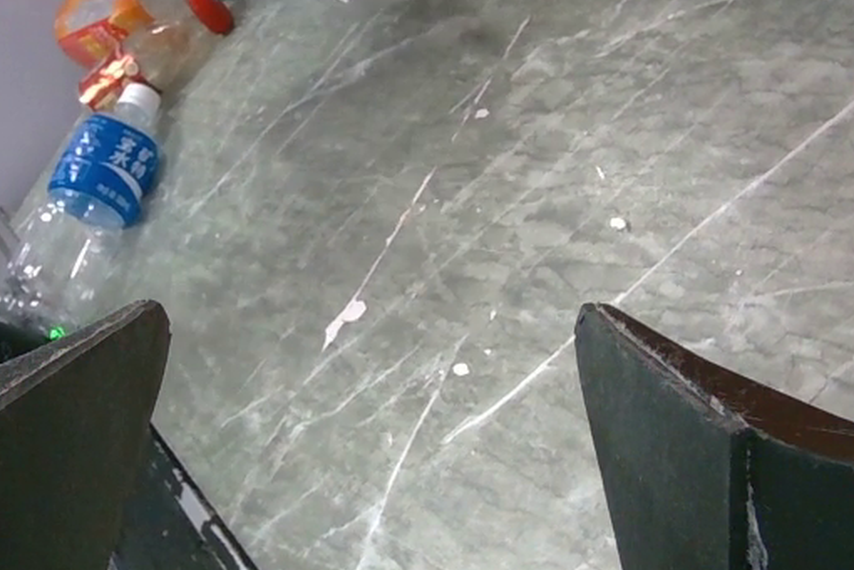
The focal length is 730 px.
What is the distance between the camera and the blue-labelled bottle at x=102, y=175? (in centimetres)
about 55.0 centimetres

